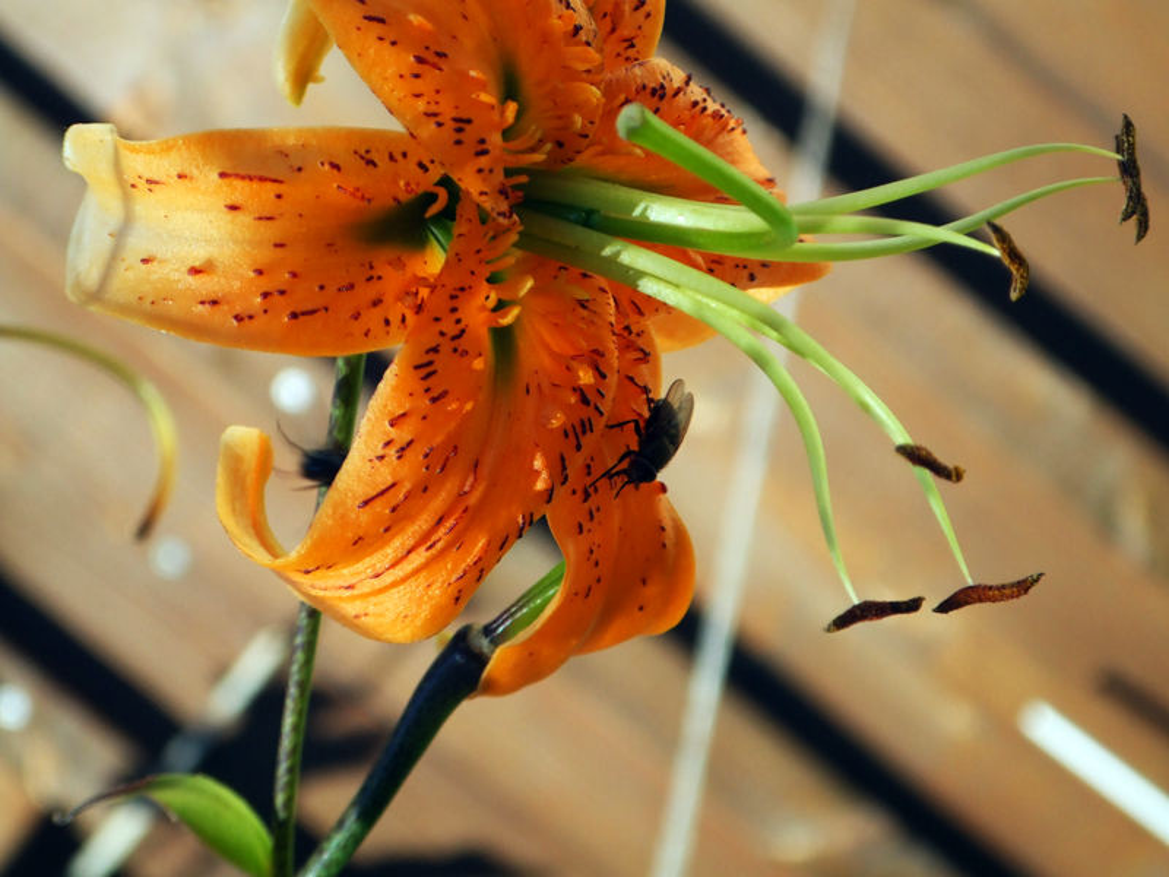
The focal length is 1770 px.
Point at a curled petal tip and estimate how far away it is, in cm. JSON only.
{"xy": [94, 209], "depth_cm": 11.9}
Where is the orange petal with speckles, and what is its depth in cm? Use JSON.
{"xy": [446, 448], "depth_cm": 13.2}
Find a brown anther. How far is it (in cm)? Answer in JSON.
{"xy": [1131, 179], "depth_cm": 13.1}
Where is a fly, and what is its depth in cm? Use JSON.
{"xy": [653, 437], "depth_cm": 13.1}
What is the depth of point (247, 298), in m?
0.121
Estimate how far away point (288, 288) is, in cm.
12.4
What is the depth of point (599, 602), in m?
0.138
